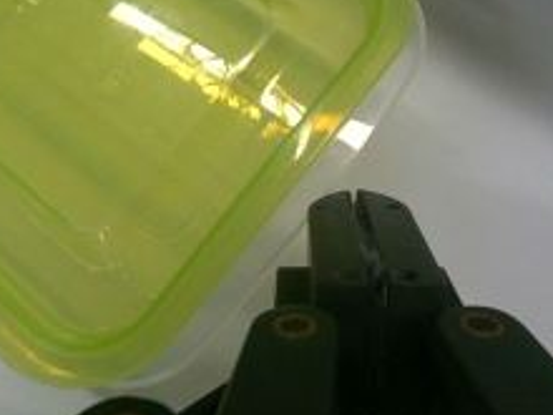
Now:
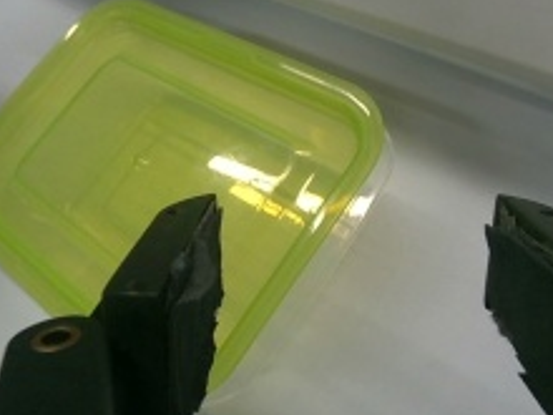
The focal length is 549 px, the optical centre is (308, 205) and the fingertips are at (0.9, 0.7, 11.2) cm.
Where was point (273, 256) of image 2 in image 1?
[233, 168]
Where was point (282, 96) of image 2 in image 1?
out of view
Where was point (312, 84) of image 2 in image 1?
out of view
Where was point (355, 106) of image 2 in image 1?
out of view
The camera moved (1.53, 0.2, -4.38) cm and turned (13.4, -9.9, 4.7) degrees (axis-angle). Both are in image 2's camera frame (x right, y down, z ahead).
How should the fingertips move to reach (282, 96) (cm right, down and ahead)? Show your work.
In image 1: out of view, so can't triangulate
Depth by eye ≈ 19.2 cm
Right of the camera = (x - centre x) · depth / focal length = (282 - 308) · 19.2 / 549 = -0.9 cm
Down from the camera = (y - centre y) · depth / focal length = (96 - 205) · 19.2 / 549 = -3.8 cm
Offset = (right, down, depth) - fingertips = (-0.9, -3.8, 19.2) - (0.9, 0.7, 11.2) = (-1.8, -4.5, 8.0) cm
Between the fingers? no
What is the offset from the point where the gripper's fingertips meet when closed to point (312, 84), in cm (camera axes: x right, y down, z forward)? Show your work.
In image 1: out of view, so can't triangulate
Depth by eye ≈ 18.0 cm
Right of the camera = (x - centre x) · depth / focal length = (312 - 308) · 18.0 / 549 = 0.1 cm
Down from the camera = (y - centre y) · depth / focal length = (84 - 205) · 18.0 / 549 = -4.0 cm
Offset = (right, down, depth) - fingertips = (0.1, -4.0, 18.0) - (0.9, 0.7, 11.2) = (-0.8, -4.7, 6.8) cm
Between the fingers? no
